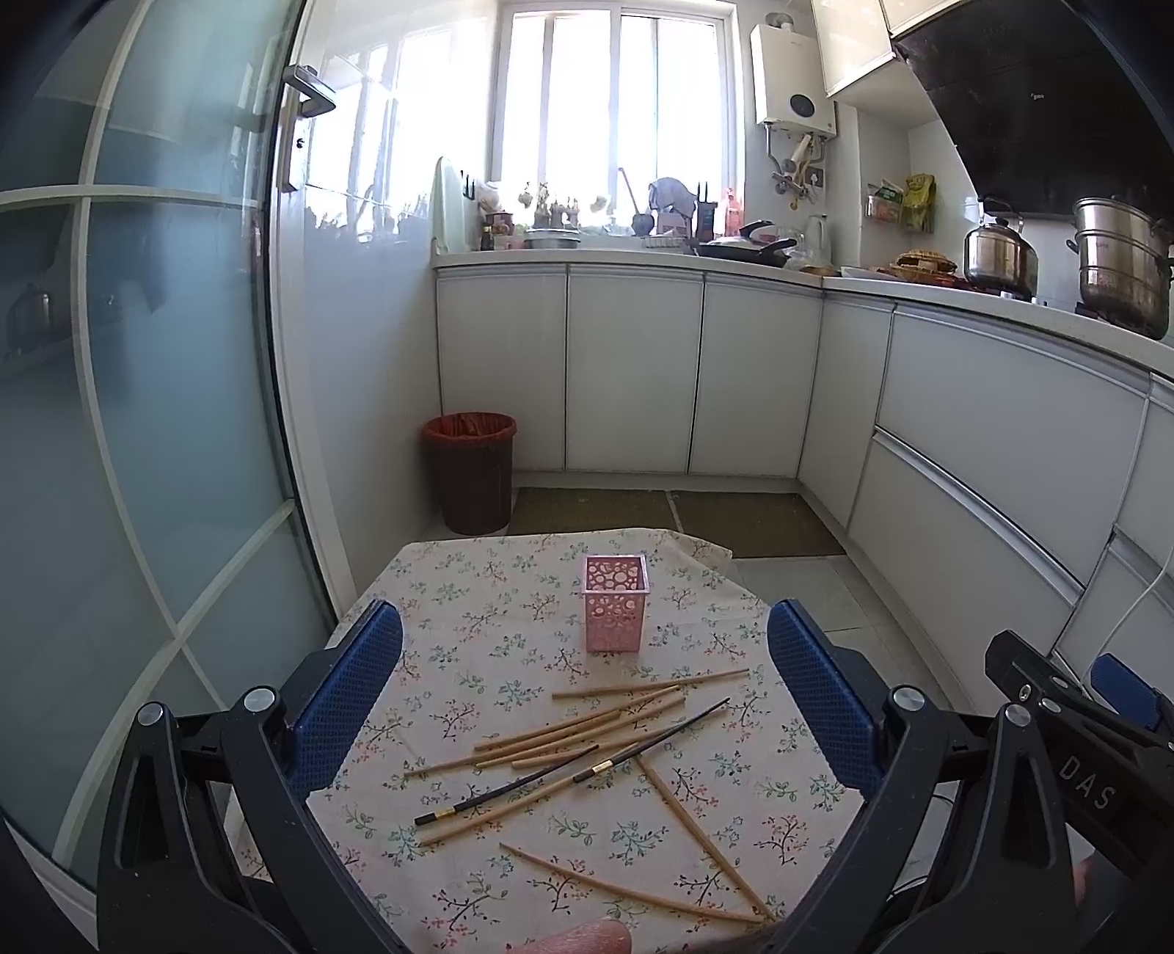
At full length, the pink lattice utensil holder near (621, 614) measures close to 4.8 in.
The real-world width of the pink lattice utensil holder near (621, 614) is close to 2.7 in.
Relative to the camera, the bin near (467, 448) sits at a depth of 44.9 in.
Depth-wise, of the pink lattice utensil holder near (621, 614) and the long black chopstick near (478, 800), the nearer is the long black chopstick.
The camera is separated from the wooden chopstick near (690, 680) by 19.4 in.
